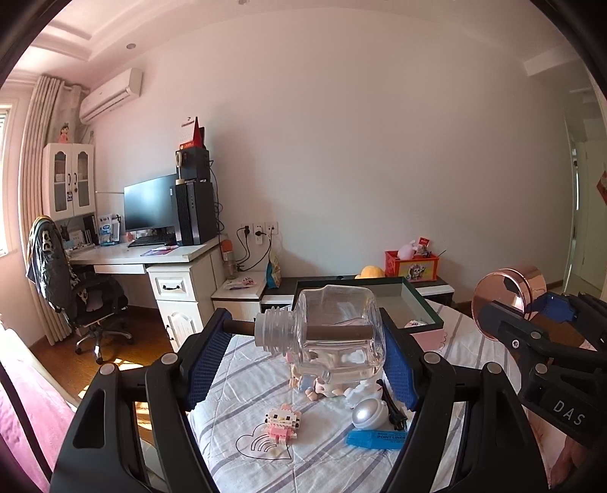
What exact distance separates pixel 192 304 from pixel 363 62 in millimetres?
1972

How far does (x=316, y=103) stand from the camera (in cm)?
136.0

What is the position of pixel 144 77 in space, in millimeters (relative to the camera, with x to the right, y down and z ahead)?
(-1412, -1573, 1333)

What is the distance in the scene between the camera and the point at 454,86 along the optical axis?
3.993 ft

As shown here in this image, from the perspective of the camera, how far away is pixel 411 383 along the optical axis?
0.206 ft

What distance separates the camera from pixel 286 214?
154.4cm

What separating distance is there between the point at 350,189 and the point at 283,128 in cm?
61.1

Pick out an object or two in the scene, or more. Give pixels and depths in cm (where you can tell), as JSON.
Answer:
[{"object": "blue highlighter", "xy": [378, 439], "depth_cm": 19.4}, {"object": "tabletop", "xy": [266, 470]}, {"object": "small doll", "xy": [318, 387], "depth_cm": 29.0}, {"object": "clear glass bottle", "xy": [334, 334]}, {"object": "rose-gold tin", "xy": [505, 292]}, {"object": "silver dome", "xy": [367, 412], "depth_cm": 22.0}]

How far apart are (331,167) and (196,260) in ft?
3.320

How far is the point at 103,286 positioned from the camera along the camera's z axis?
1.232 meters

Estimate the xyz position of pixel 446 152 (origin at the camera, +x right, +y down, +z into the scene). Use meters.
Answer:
(1.093, -0.722, 1.364)

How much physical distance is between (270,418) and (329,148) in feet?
4.929

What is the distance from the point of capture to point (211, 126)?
1.430 meters

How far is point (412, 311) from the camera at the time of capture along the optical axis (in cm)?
49.1

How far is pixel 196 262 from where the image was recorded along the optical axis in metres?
1.159

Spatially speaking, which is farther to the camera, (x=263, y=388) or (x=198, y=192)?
(x=198, y=192)

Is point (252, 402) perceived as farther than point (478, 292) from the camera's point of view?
Yes
